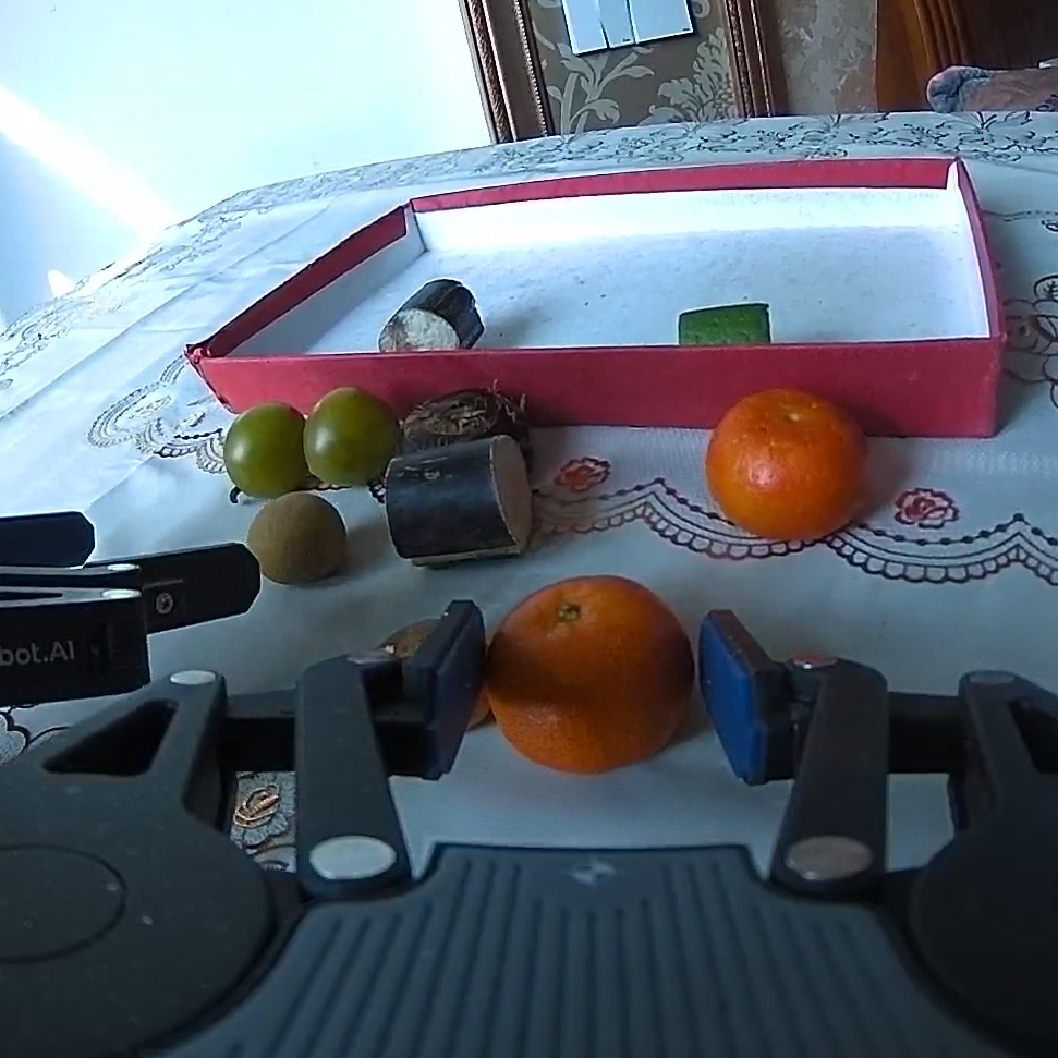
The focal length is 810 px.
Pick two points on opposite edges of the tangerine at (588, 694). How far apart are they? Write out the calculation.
Physical size ≈ 3.5 cm
Edges: (588, 576), (588, 775)
Size in pixels = 775 - 576 = 199 px
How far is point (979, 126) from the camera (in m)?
0.540
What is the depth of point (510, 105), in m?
0.980
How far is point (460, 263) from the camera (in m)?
0.448
